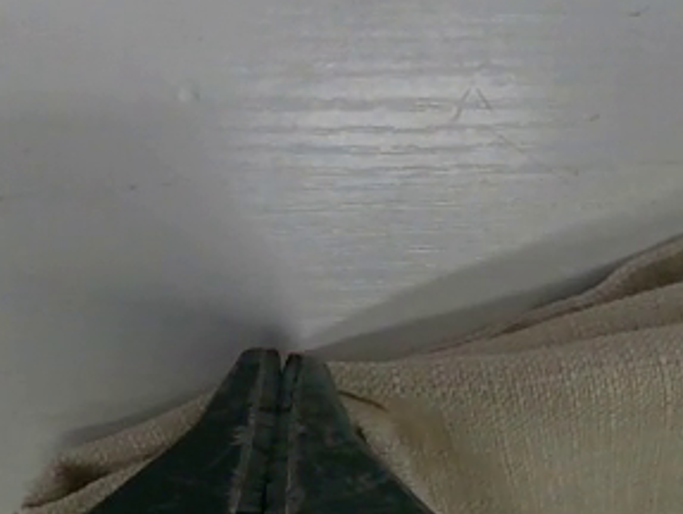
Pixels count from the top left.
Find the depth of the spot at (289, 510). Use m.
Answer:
That's 0.083 meters.
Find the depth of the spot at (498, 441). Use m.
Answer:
That's 0.159 meters.
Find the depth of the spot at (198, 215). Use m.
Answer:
That's 0.137 meters.
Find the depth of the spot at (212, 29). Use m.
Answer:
That's 0.124 meters.
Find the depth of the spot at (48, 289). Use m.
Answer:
That's 0.136 meters.
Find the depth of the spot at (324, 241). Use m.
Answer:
That's 0.144 meters.
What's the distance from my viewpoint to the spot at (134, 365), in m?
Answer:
0.146 meters, roughly.
